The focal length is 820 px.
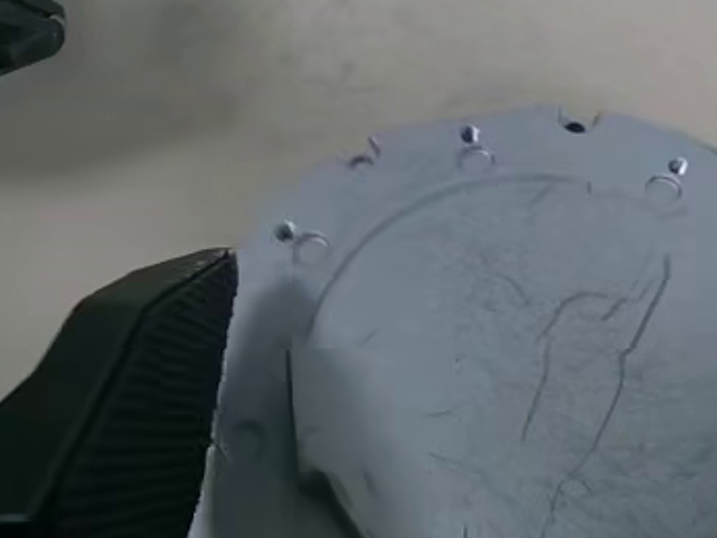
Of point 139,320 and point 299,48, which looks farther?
point 299,48

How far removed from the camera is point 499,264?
10.0 centimetres

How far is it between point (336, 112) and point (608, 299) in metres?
0.082

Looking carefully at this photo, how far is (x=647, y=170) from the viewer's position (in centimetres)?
10.7

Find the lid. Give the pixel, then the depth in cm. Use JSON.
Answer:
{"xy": [536, 370], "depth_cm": 9.2}

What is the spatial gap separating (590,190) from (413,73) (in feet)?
0.227

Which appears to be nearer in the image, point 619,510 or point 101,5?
point 619,510

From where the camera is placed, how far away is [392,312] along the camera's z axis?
99 millimetres

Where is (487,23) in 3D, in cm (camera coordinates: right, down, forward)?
(2.7, -5.2, 16.9)

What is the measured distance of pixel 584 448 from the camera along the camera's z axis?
0.287 ft

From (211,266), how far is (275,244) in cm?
1.7

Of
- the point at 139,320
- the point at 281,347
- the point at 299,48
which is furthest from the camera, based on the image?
the point at 299,48

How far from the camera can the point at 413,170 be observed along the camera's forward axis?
4.39 inches

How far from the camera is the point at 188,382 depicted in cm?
8.8

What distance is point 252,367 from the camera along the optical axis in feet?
0.342

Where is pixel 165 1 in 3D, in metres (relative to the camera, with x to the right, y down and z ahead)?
(-0.045, -0.062, 0.187)

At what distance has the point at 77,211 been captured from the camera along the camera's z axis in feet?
0.523

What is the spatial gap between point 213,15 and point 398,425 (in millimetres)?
123
